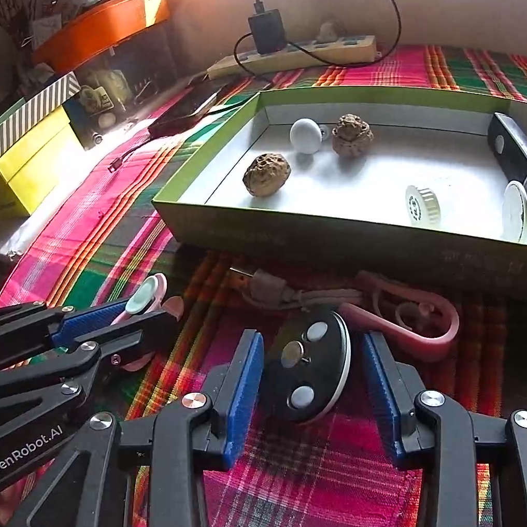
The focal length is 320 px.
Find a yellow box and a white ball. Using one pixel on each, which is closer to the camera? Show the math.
Yellow box: at (50, 137), depth: about 32.2 cm
White ball: at (306, 134), depth: about 21.1 cm
Comparison: 21.1 < 32.2
Answer: white ball
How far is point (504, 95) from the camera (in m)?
0.256
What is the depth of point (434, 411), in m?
0.072
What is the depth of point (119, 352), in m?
0.110
